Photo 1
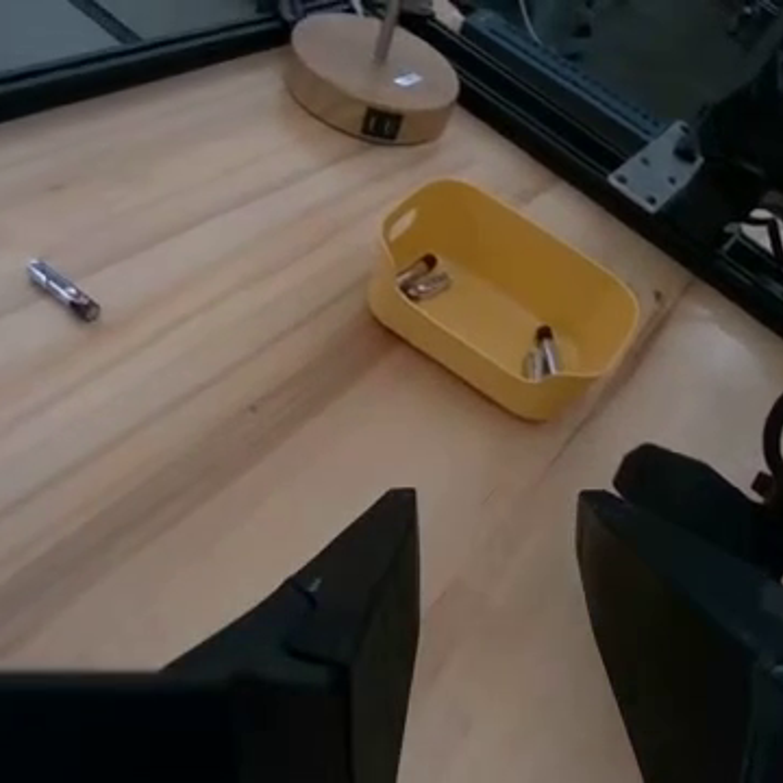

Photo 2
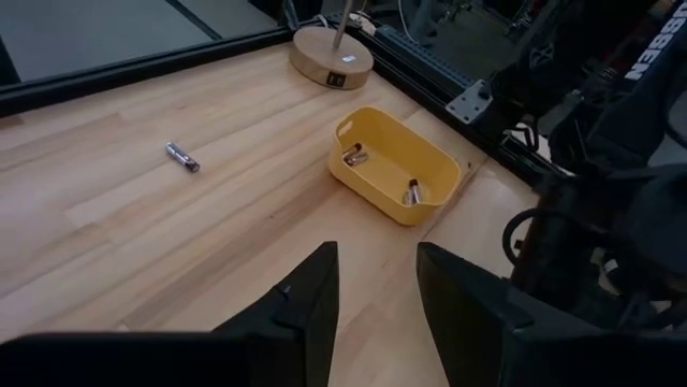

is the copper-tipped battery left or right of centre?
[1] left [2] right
[1]
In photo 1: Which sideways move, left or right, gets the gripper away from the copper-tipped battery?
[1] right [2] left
[1]
